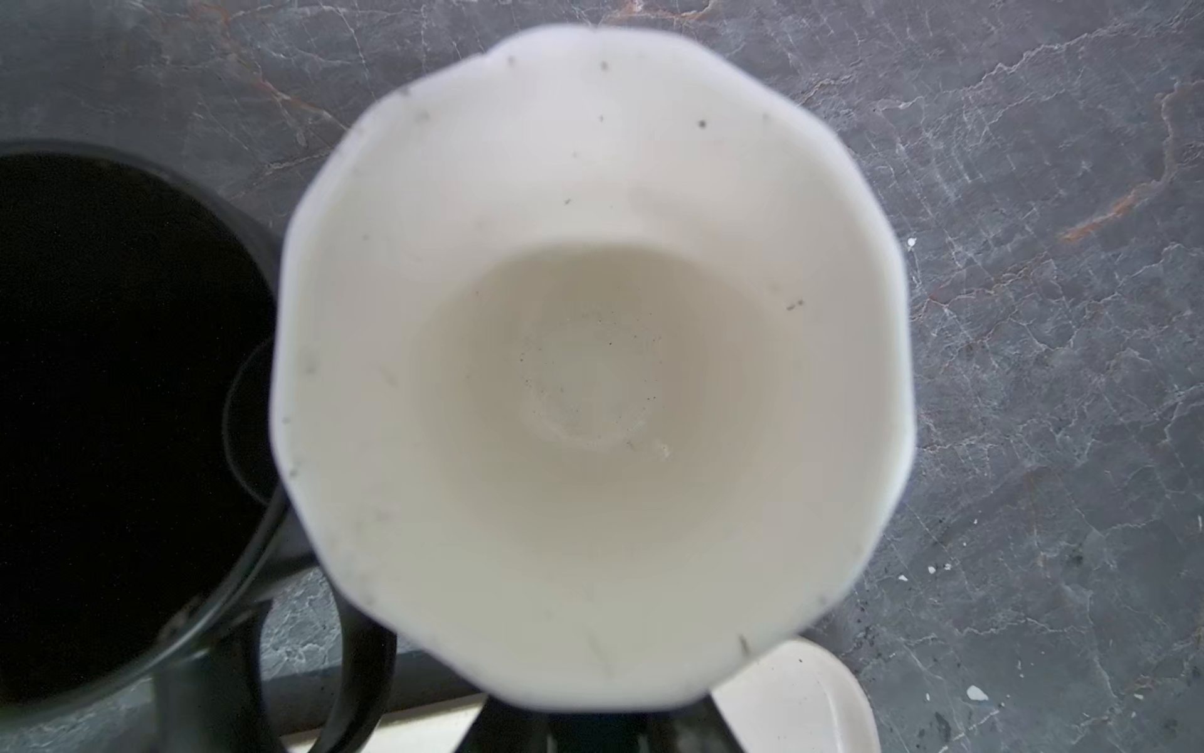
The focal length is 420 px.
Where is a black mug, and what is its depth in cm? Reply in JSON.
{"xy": [135, 506], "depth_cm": 10.7}
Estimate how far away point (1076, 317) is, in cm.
20.0
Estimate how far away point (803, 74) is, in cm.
20.1
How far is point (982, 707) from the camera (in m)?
0.17
